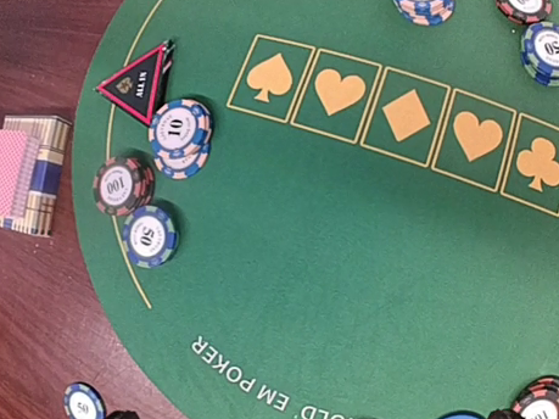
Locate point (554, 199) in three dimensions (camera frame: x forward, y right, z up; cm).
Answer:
(21.5, 16.8, 0.8)

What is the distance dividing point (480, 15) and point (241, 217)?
0.688 feet

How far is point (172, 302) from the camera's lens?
0.260 meters

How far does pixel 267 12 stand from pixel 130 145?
0.436 feet

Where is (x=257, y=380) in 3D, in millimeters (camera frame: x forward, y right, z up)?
(242, -15, -106)

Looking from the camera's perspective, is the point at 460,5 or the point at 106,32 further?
the point at 106,32

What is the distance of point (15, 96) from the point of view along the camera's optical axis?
318 mm

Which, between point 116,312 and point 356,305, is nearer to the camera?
point 356,305

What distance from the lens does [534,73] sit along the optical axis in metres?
0.222

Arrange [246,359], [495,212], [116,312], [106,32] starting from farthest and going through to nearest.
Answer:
[106,32] → [116,312] → [246,359] → [495,212]

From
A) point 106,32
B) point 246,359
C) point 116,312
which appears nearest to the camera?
point 246,359

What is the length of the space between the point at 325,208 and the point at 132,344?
0.161 m

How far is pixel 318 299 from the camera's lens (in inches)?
9.45

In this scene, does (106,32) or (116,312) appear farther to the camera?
(106,32)

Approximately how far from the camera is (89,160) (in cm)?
28.6

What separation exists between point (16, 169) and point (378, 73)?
0.858 ft

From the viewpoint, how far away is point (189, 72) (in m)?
0.274

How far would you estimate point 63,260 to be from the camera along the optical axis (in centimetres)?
28.5

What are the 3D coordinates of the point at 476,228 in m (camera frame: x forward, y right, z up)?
(0.224, 0.116, -0.011)

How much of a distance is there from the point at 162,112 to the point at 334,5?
136mm

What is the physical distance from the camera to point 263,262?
0.249 m

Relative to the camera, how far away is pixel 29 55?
0.320 meters

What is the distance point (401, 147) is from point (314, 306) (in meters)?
0.108
